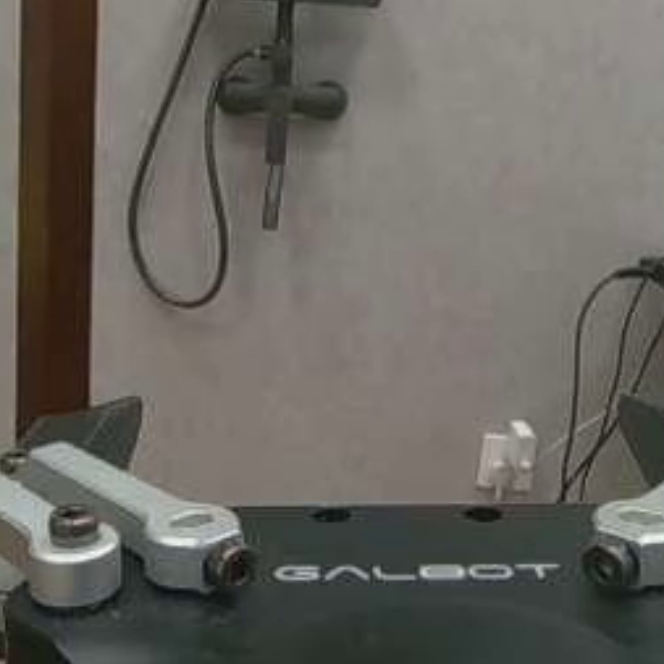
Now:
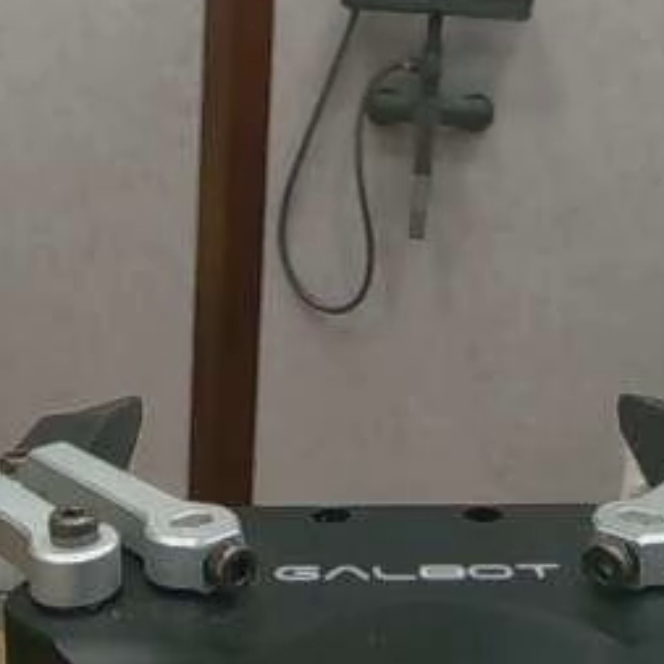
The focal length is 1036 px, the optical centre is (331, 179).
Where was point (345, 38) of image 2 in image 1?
[193, 25]
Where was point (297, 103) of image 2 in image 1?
[145, 92]
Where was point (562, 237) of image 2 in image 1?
[416, 224]
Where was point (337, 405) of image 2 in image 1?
[192, 401]
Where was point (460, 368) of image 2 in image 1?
[317, 359]
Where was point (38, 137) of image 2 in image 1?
out of view
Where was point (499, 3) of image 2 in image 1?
out of view
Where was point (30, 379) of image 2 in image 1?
out of view
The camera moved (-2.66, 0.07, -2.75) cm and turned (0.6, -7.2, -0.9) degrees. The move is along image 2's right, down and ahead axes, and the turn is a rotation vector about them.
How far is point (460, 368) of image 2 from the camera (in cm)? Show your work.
In image 1: (317, 359)
Lens distortion: small
Without the rotation = (317, 359) rotated by (-0.6, 7.2, 0.9) degrees = (445, 372)
Disparity in x = 445 - 460 = -15 px
Pixels from centre = 445 - 331 = 114 px
Depth = (focal length * move right - pixels from centre * move ahead) / disparity = (1036 * (-2.66) - 114 * (-2.75)) / (-15) = (-2755.76 - (-313.5)) / (-15) = -2442.26 / (-15) = 162.8 cm
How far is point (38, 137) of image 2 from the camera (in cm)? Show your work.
In image 1: out of view, so can't triangulate
Depth ~ 167.4 cm
